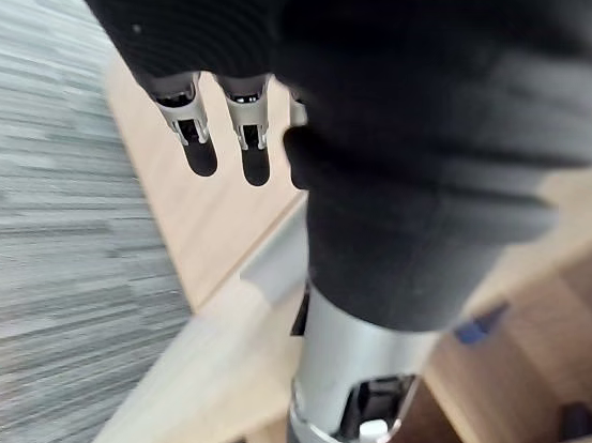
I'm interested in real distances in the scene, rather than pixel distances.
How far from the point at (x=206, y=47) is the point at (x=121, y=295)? roughly 78 cm
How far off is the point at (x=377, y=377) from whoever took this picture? The depth is 7 cm.
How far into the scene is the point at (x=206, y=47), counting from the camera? Close to 6 cm.
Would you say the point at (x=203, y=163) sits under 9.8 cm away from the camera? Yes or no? No
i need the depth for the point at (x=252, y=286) I'd say 11 cm.
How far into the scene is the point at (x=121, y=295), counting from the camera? I'd say 72 cm.
